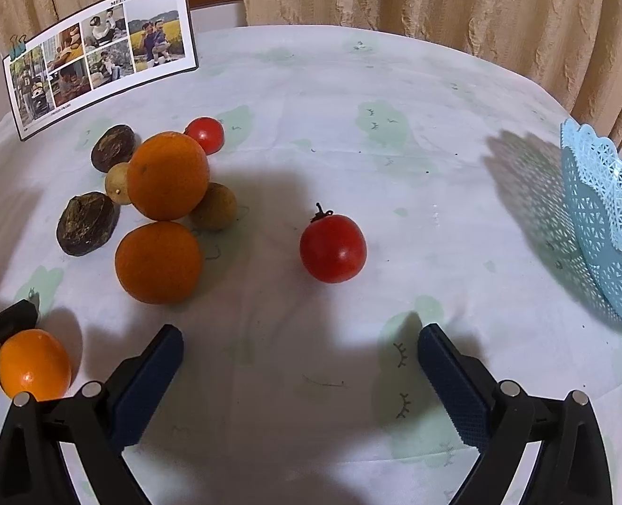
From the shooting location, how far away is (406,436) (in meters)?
0.090

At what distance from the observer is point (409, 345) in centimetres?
11.1

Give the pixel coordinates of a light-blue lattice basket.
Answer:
[621,240]

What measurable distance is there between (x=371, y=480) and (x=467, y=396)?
0.049m

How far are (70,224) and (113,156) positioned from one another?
70 millimetres

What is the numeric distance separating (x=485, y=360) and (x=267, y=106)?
0.233 meters

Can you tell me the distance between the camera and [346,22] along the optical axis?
1.406 feet

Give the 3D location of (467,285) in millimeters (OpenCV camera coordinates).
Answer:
(76, 16, 126)

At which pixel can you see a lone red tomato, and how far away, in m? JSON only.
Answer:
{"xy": [332, 248], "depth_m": 0.113}

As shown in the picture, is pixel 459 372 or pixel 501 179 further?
pixel 501 179

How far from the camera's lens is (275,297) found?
123 millimetres

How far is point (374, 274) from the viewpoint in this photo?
0.130 meters

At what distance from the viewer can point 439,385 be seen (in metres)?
0.087

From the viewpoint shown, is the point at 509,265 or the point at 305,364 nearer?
the point at 305,364

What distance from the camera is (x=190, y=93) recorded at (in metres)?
0.242

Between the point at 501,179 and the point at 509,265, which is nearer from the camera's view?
the point at 509,265

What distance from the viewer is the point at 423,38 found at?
52.5 centimetres

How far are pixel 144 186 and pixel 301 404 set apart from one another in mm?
104

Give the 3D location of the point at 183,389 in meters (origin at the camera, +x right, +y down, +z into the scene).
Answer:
(-0.050, 0.055, 0.099)
